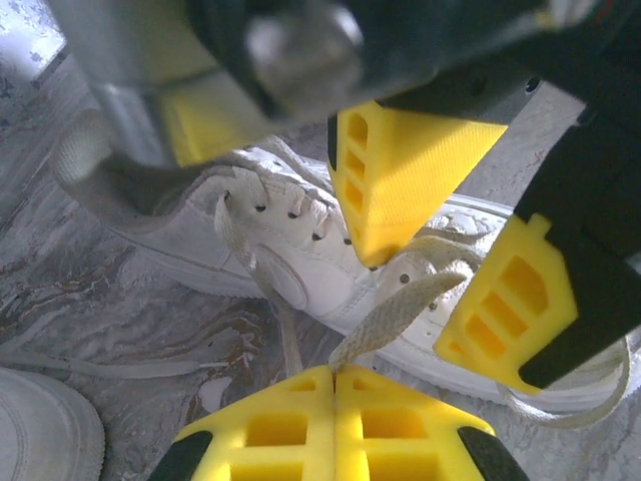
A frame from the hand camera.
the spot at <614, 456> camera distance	16.2 cm.
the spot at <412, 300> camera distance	9.1 cm.
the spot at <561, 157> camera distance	6.1 cm.
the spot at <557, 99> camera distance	25.2 cm.
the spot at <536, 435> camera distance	17.3 cm.
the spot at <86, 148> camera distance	19.6 cm.
